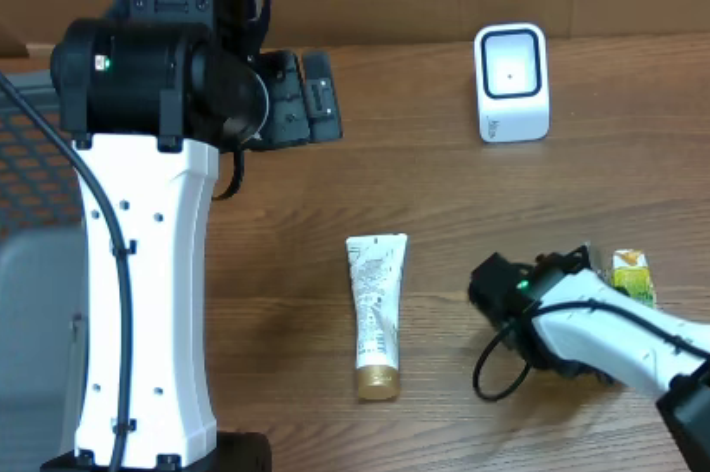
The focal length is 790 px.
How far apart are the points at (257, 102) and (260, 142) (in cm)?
5.8
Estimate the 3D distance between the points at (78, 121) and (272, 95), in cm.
19.4
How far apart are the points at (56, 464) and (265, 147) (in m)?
0.275
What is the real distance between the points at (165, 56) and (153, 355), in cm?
15.5
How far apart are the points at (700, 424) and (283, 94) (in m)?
0.376
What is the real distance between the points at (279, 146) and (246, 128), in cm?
5.8
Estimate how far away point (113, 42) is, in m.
0.406
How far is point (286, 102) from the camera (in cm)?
58.6
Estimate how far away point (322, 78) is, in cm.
60.4
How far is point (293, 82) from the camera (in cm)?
58.4
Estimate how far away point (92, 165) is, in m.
0.411
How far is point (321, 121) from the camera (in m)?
0.608
